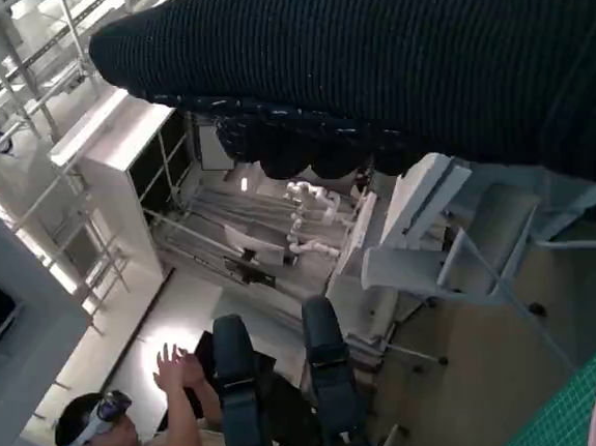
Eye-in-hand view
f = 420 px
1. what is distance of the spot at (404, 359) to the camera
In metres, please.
3.65 meters
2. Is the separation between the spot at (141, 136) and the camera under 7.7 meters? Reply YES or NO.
YES
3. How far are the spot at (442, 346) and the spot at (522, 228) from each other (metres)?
1.82 meters
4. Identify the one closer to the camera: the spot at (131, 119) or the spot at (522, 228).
The spot at (522, 228)
